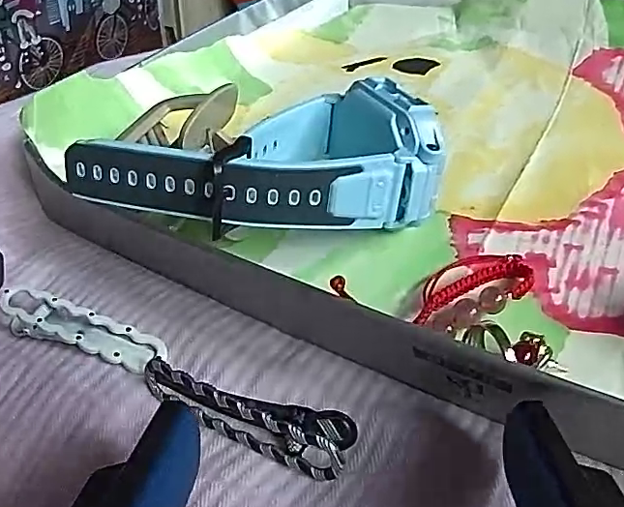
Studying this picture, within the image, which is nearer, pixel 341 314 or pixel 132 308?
pixel 341 314

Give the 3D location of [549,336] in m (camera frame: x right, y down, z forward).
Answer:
(0.066, 0.023, 0.155)

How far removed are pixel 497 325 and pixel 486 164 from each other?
84mm

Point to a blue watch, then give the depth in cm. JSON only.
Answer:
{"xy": [342, 169], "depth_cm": 15.7}

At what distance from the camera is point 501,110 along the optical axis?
0.253m

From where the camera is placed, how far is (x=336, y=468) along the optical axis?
12.7 cm

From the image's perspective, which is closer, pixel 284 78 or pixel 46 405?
pixel 46 405

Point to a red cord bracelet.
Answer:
[474, 277]

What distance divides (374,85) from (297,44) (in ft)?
0.488

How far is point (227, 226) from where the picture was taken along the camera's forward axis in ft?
0.521

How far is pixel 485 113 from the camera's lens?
0.823 ft

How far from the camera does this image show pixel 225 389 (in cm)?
14.7

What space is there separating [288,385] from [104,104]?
0.504 ft

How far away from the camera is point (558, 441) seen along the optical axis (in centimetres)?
9.3

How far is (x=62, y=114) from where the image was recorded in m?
0.218

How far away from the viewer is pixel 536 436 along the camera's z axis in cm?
9.5

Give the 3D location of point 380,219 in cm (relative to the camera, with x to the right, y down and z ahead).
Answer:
(2.0, -1.0, 17.1)

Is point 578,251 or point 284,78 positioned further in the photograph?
point 284,78

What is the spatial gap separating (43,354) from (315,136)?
0.372 ft
